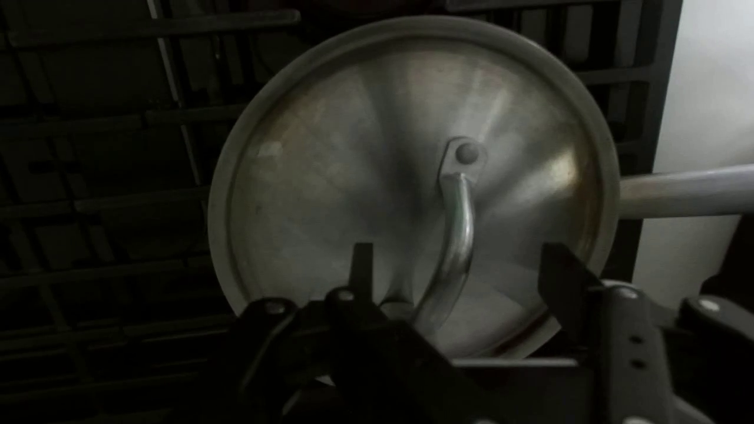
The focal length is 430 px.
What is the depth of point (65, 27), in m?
0.253
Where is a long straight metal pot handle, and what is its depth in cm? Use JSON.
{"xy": [713, 192], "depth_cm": 20.4}
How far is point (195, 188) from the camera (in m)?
0.291
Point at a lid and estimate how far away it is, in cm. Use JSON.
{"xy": [417, 81], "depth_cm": 17.6}
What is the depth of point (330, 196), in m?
0.194
